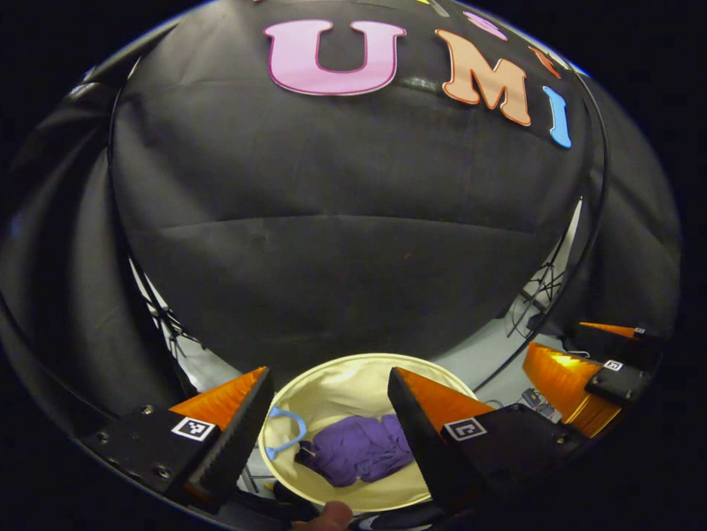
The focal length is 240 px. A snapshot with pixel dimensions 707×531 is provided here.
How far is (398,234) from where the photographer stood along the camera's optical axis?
1.617 feet

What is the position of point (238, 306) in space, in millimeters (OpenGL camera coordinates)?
(-262, -106, -484)

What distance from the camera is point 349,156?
388 millimetres

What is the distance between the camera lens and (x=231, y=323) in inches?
20.04

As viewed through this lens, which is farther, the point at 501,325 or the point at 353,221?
the point at 501,325

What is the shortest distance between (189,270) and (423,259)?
1.716 feet

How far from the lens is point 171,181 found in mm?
305

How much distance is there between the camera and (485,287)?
643mm

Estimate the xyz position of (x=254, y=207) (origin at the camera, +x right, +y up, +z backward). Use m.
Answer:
(-0.178, 0.121, -0.389)

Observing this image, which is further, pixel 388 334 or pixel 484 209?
pixel 388 334

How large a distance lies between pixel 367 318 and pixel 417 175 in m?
0.42

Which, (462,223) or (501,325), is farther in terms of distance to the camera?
(501,325)

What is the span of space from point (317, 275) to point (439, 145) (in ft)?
1.33

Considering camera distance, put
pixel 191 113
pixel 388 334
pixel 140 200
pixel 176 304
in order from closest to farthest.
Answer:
1. pixel 191 113
2. pixel 140 200
3. pixel 176 304
4. pixel 388 334

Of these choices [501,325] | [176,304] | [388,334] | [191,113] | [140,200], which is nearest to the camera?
[191,113]

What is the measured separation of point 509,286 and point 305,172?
731mm

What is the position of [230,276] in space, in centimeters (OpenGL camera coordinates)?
(-25.3, -2.6, -43.7)

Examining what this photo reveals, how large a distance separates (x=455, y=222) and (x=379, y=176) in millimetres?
218

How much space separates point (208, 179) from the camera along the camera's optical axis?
333 mm

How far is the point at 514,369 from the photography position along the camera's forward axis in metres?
0.93

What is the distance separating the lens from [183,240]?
36.3 cm

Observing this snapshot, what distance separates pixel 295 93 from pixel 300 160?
153mm

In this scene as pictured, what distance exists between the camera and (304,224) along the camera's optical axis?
1.425 feet
